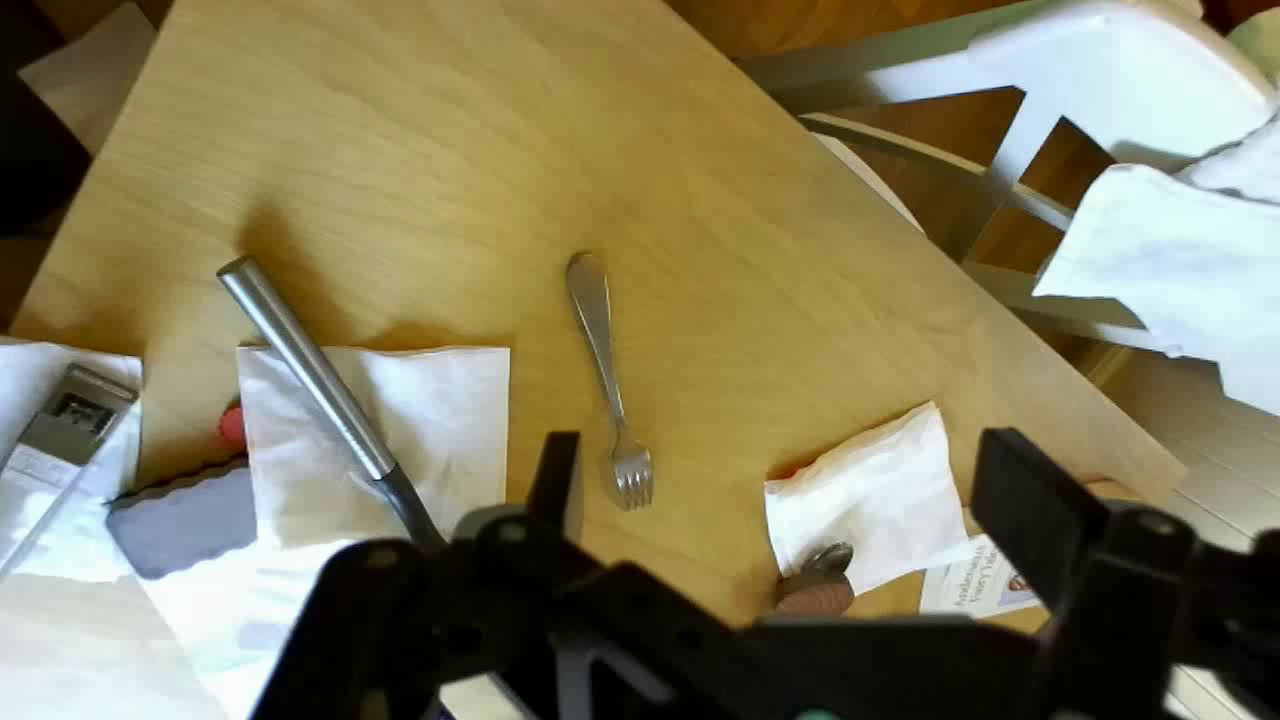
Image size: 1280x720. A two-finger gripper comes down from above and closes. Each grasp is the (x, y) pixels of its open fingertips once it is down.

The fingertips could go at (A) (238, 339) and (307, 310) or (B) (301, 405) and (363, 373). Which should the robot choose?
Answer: B

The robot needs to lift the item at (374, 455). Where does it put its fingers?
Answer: [[312, 417], [371, 387]]

